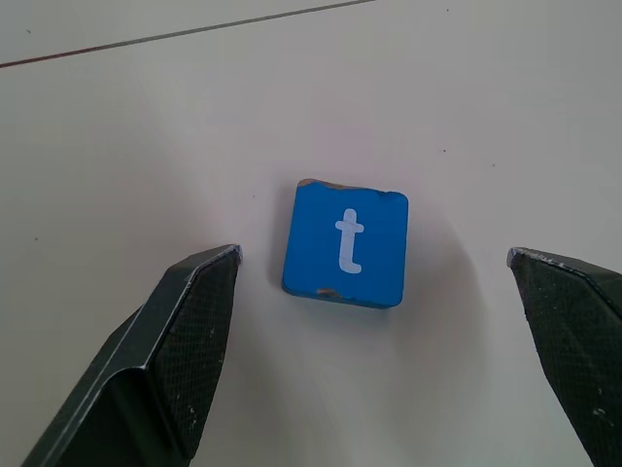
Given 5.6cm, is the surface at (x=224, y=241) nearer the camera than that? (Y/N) N
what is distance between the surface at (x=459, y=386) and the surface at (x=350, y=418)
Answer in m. about 0.031m
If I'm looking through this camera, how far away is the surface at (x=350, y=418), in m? about 0.096m
